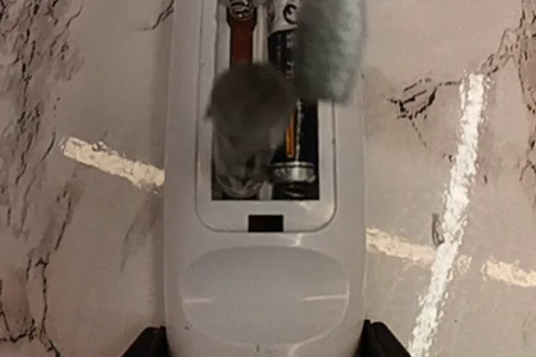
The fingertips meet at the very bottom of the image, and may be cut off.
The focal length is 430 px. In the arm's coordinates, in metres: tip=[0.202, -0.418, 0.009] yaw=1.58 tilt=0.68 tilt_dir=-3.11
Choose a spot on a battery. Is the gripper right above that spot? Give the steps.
Battery: at (293, 170)
Spot straight below the gripper: (263, 347)
Gap right in the image: about 0.007 m
Gap up in the image: about 0.041 m
Image right, in the arm's axes = (cos(yaw), sin(yaw)) = (cos(1.58), sin(1.58)) = (-0.009, 1.000)
Image up, in the arm's axes = (-sin(yaw), cos(yaw)) = (-1.000, -0.009)
Move = gap right * image right + gap up * image up = 0.007 * (-0.009, 1.000) + 0.041 * (-1.000, -0.009) = (-0.041, 0.007) m
Target = tip + move = (0.202, -0.418) + (-0.041, 0.007) = (0.161, -0.411) m
Distance to move = sqrt((-0.041)^2 + 0.007^2) = 0.042 m
Lined up (within 0.02 m)? 0.042 >= 0.02, so no
